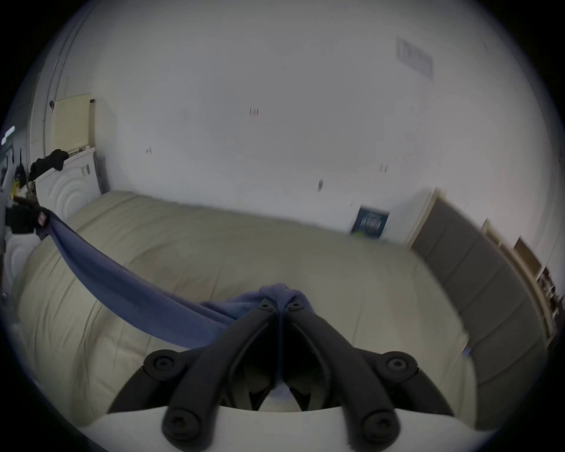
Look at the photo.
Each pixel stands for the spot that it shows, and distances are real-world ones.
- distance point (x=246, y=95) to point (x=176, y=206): 62.0 cm
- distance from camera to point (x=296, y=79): 50.9 cm
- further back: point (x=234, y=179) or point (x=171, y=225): point (x=234, y=179)
